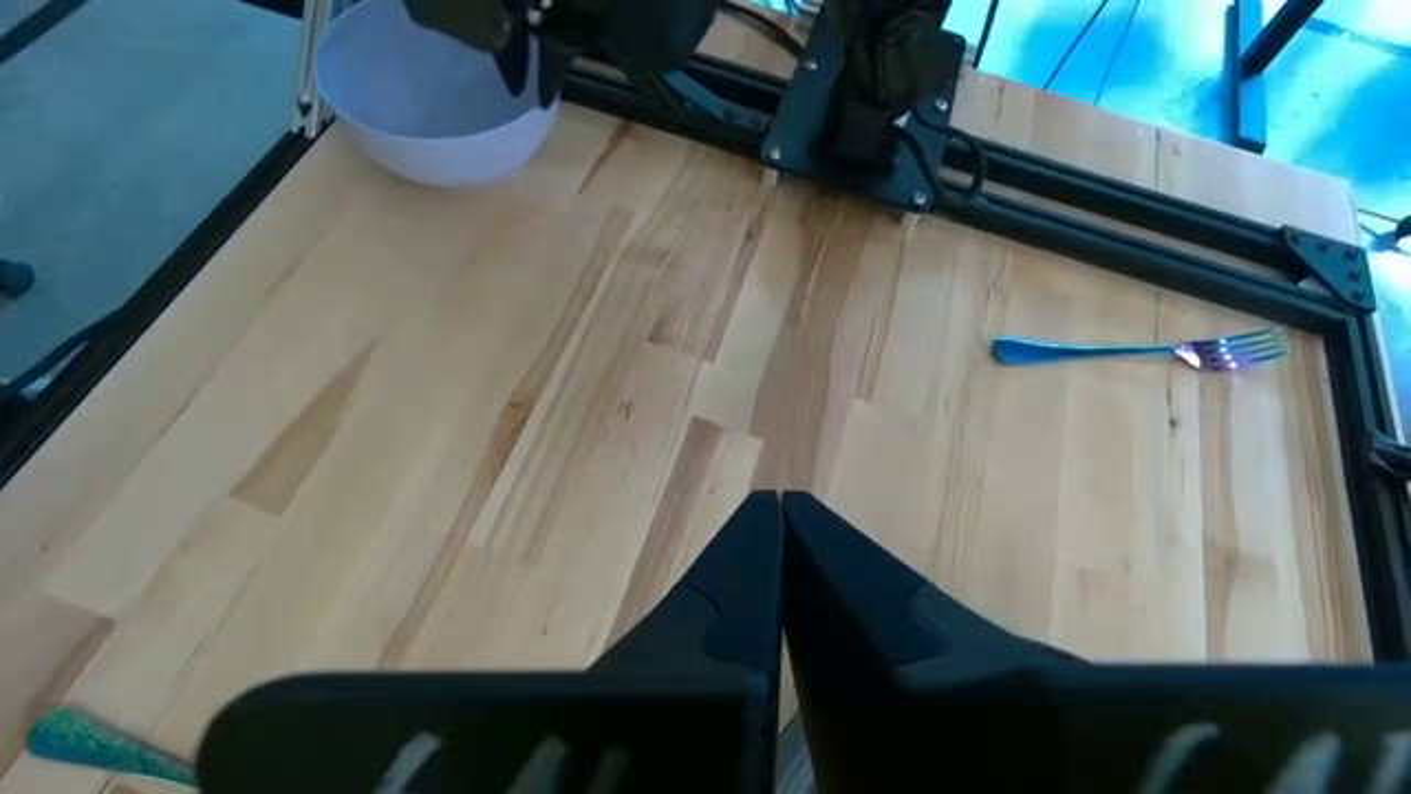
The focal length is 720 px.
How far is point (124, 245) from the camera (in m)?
0.930
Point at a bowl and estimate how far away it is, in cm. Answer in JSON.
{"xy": [428, 109], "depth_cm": 48.2}
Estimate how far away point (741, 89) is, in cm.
55.6
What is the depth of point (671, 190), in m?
0.514
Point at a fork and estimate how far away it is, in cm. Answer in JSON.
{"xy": [1222, 353], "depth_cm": 49.8}
